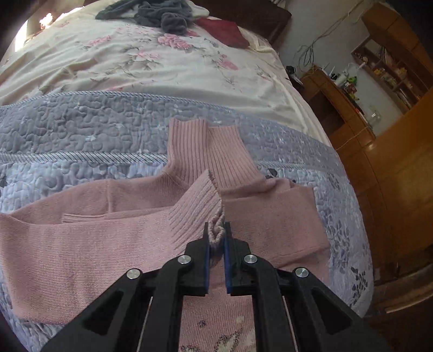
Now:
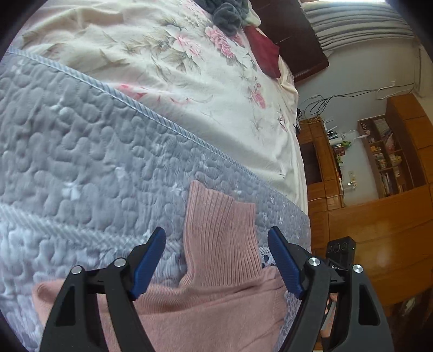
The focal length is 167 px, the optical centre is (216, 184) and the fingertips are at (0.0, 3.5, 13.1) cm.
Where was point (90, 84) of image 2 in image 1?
[91, 94]
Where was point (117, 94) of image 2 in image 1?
[108, 93]
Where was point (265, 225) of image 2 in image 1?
[261, 143]
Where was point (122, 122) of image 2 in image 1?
[115, 103]
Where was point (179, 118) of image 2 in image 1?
[150, 90]
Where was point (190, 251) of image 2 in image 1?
[170, 154]
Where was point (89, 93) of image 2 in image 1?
[92, 97]
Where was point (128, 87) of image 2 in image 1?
[113, 88]
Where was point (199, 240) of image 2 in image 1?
[180, 150]
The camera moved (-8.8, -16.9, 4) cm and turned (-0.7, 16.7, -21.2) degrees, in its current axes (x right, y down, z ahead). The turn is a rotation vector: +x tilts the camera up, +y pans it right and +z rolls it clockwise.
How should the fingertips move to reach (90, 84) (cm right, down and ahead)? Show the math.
Match in image 1: (91, 94)
Lens distortion: too large to triangulate
Depth ≈ 11.6 cm
Right of the camera ≈ -13.7 cm
Down from the camera ≈ -10.8 cm
Offset = (right, down, depth) − fingertips = (-13.7, -10.8, 11.6) − (0.0, 3.5, 13.1) = (-13.7, -14.3, -1.5) cm
Between the fingers? no
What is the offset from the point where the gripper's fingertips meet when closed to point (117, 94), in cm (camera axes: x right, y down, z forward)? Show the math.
Match in image 1: (108, 93)
Lens distortion: too large to triangulate
Depth ≈ 14.6 cm
Right of the camera ≈ -11.4 cm
Down from the camera ≈ -10.3 cm
Offset = (right, down, depth) − fingertips = (-11.4, -10.3, 14.6) − (0.0, 3.5, 13.1) = (-11.4, -13.8, 1.5) cm
Between the fingers? no
